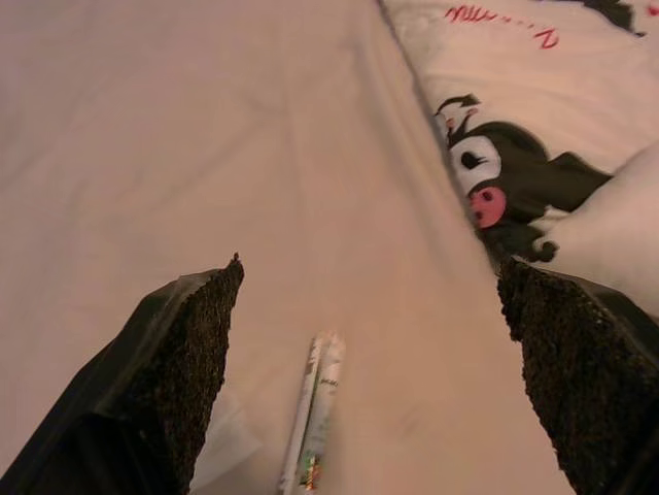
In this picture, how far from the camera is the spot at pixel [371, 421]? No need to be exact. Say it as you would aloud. three hundred twenty-four millimetres
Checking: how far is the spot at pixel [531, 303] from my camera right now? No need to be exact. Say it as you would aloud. ninety-three millimetres
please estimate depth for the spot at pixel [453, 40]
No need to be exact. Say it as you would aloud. five hundred seventeen millimetres
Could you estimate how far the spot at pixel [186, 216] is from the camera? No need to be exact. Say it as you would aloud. four hundred thirty-five millimetres
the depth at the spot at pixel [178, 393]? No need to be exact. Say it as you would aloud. seventy millimetres
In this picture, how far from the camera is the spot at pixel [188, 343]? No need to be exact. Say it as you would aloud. seventy-five millimetres
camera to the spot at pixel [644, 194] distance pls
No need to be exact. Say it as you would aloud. three hundred twenty-six millimetres
